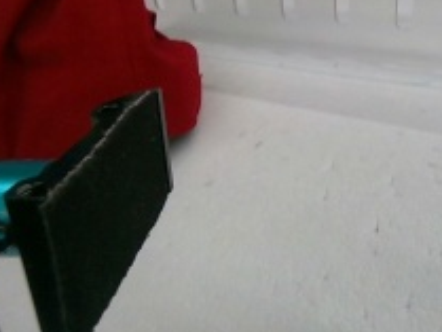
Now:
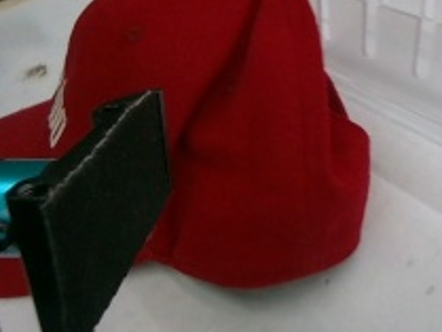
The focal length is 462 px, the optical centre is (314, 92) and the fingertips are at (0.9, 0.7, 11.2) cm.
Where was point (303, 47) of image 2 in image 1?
out of view
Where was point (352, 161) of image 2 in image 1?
[176, 48]
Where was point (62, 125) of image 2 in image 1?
out of view
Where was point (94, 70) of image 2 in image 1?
out of view
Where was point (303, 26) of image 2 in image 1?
out of view
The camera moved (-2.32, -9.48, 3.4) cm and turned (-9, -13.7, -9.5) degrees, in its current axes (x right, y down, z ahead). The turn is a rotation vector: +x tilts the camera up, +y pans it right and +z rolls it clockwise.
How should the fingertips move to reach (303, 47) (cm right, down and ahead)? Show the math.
Same point in image 1: out of view, so can't triangulate
Estimated depth ≈ 19.7 cm
Right of the camera = (x − centre x) × depth / focal length = (303 − 314) × 19.7 / 462 = -0.5 cm
Down from the camera = (y − centre y) × depth / focal length = (47 − 92) × 19.7 / 462 = -1.9 cm
From the fingertips = (right, down, depth) − fingertips = (-0.5, -1.9, 19.7) − (0.9, 0.7, 11.2) = (-1.4, -2.6, 8.5) cm
Between the fingers? no
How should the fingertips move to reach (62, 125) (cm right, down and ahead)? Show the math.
Same point in image 1: out of view, so can't triangulate
Estimated depth ≈ 21.8 cm
Right of the camera = (x − centre x) × depth / focal length = (62 − 314) × 21.8 / 462 = -11.9 cm
Down from the camera = (y − centre y) × depth / focal length = (125 − 92) × 21.8 / 462 = 1.6 cm
From the fingertips = (right, down, depth) − fingertips = (-11.9, 1.6, 21.8) − (0.9, 0.7, 11.2) = (-12.8, 0.9, 10.6) cm
Between the fingers? no
